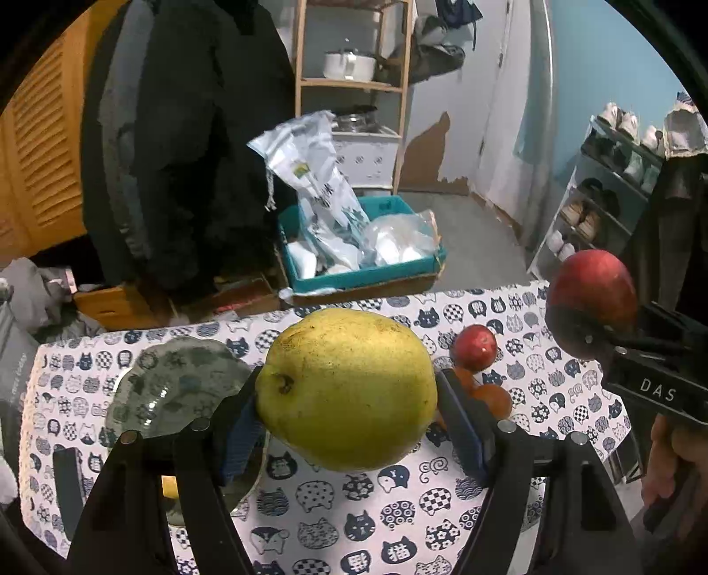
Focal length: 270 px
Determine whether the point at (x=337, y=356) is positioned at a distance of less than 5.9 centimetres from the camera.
No.

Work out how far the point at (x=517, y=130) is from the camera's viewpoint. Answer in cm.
Approximately 123.8 centimetres.

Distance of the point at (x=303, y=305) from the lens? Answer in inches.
Approximately 21.3 inches.

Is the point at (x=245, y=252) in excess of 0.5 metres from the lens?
Yes.

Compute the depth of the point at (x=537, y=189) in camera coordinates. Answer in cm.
Approximately 115.9 centimetres.

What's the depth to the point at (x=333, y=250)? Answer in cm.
Approximately 56.8 centimetres.

